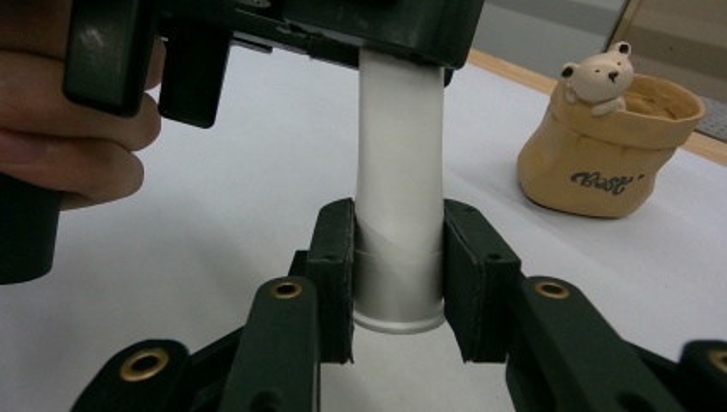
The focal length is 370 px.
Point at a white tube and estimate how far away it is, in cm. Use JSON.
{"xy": [400, 201], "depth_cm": 8.4}
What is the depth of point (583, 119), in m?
0.207
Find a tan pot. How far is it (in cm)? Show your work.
Pixel: (592, 158)
Edge pixels: (569, 211), (643, 75)
Span in pixels = sqrt((643 - 569)^2 + (211 - 75)^2) = 155 px
Real span: about 9.8 cm
Depth = focal length * real span / span in pixels = 370 * 9.8 / 155 = 23.4 cm
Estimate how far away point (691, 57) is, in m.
1.084
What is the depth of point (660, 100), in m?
0.231
